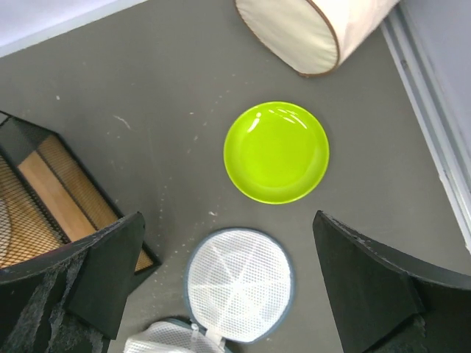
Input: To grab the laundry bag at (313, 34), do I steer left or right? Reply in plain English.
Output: The laundry bag at (313, 34) lies to the gripper's right.
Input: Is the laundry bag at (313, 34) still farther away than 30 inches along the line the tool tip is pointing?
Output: nope
